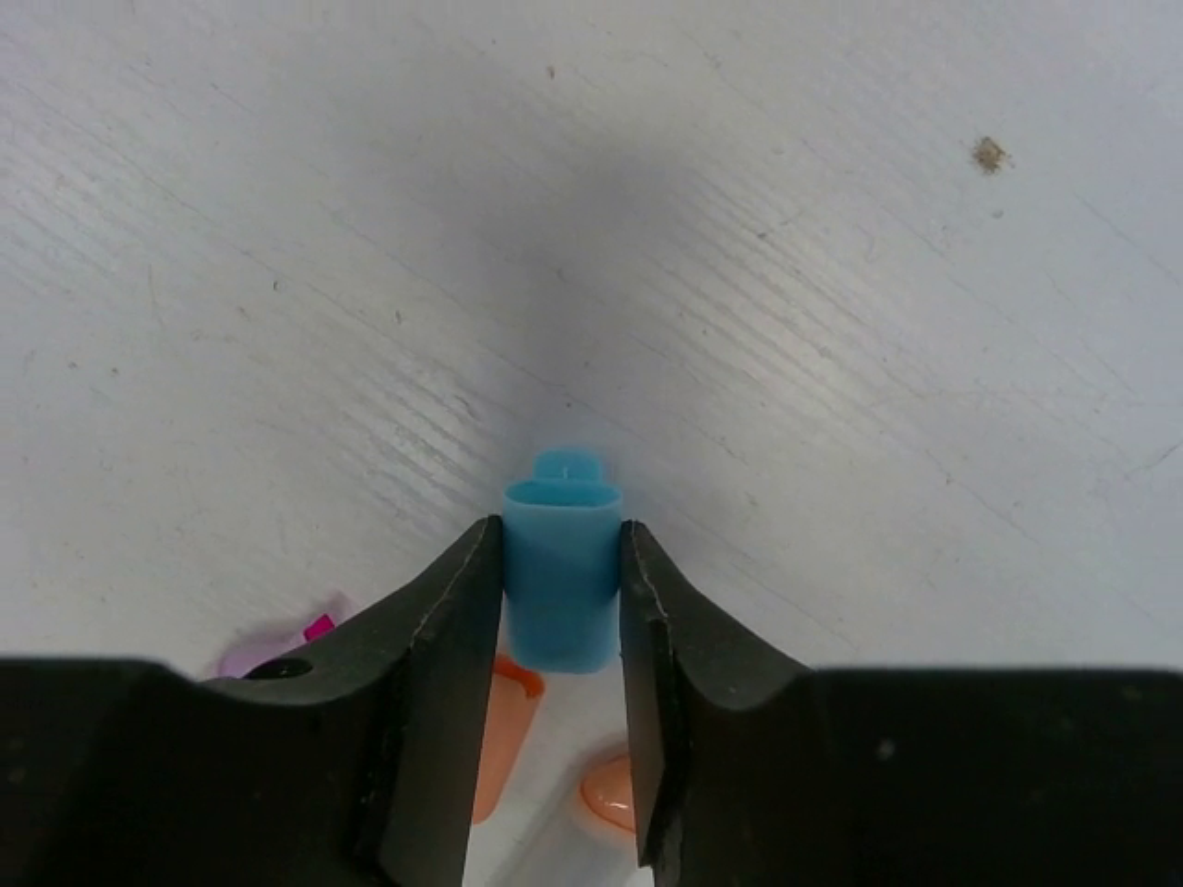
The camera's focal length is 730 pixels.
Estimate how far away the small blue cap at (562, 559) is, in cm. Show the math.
Actual size: about 4.6 cm
Opposite edges: (562, 448), (562, 673)
Size in the image = 673 - 448 = 225 px
Depth = focal length * actual size / size in the image = 730 * 4.6 / 225 = 14.9 cm
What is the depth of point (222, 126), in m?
0.136
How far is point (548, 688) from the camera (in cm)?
17.2
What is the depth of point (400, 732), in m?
0.070
